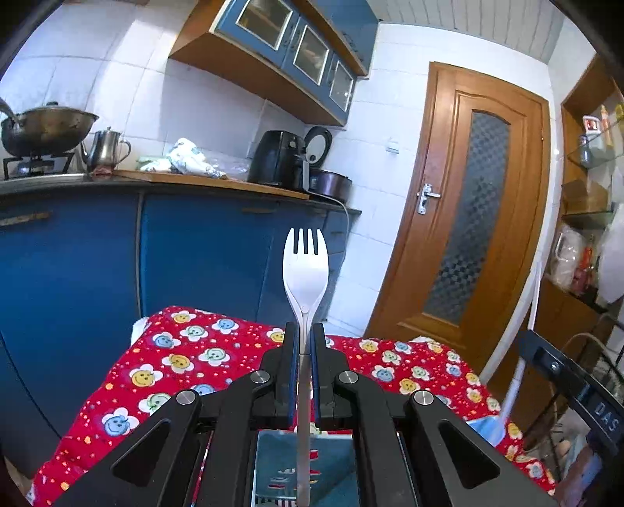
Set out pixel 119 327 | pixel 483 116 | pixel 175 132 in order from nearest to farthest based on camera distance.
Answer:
1. pixel 119 327
2. pixel 175 132
3. pixel 483 116

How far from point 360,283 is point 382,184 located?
63.7cm

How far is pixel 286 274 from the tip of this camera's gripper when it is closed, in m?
0.033

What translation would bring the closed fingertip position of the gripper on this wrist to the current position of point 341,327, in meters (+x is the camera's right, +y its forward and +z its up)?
(0.241, 1.495, -0.382)

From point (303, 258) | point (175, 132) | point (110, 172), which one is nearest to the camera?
point (303, 258)

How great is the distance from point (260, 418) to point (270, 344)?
0.294 m

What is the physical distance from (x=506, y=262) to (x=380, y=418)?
4.864 ft

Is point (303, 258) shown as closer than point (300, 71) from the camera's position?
Yes

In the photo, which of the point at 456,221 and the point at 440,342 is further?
the point at 440,342

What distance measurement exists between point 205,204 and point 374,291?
46.90 inches

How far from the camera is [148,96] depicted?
60.9cm

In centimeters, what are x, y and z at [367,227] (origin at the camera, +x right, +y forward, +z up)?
(37.3, 144.2, 24.5)

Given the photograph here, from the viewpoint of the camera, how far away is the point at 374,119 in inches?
50.56

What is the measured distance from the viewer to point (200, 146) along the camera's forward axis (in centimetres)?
93.6

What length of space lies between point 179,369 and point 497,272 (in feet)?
4.916

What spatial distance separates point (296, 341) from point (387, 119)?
1571mm

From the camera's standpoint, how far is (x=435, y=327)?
1.278m

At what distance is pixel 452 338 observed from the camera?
4.054 feet

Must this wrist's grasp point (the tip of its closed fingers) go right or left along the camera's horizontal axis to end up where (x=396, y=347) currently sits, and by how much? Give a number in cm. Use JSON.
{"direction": "right", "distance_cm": 16.7}

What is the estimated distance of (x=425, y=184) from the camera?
3.909ft

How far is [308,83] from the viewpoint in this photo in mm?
920

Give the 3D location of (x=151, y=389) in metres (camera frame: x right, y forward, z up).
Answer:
(-0.170, 0.199, -0.134)

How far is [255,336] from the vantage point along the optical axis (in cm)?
35.9

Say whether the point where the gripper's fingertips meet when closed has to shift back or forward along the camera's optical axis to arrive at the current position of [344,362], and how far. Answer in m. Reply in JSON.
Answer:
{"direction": "back", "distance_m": 0.041}

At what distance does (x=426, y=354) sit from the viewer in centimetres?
40.4

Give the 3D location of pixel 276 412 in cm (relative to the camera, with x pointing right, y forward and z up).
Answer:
(-1.0, 6.8, -4.7)

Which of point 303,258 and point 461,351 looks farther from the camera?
point 461,351
